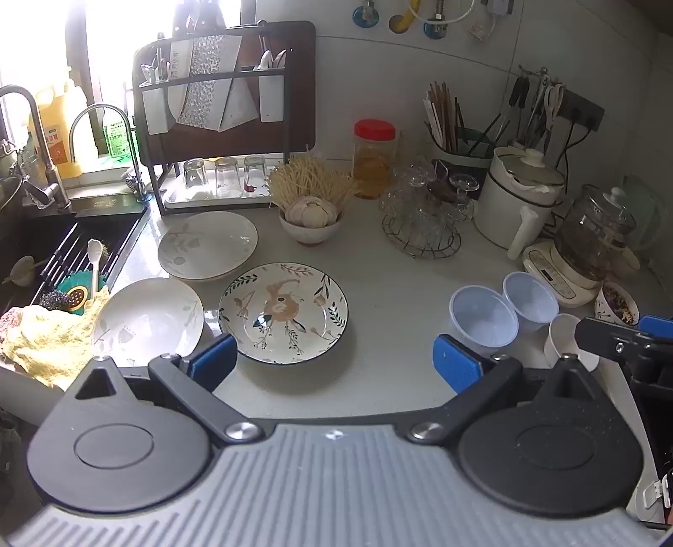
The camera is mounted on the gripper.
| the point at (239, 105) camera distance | 524 mm. |
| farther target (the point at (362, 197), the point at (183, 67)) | The point at (362, 197). |
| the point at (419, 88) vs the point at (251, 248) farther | The point at (419, 88). |
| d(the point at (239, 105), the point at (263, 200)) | 211 mm. |
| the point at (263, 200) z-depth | 657 mm. |
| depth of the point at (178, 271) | 502 mm. |
